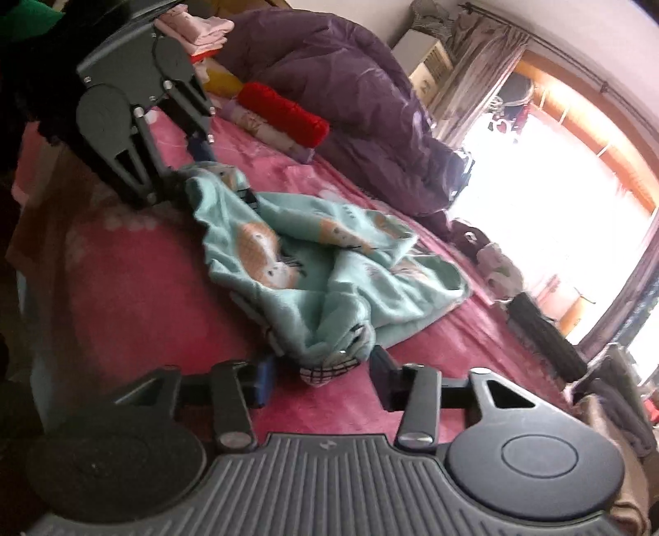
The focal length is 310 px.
In this image, the depth of the purple duvet at (350, 103) is roughly 74.8 cm.
In this image, the depth of point (573, 201) is roughly 256.1 cm.
In this image, the depth of point (480, 401) is roughly 7.0 cm.
In this image, the depth of point (529, 170) is roughly 278.8 cm.
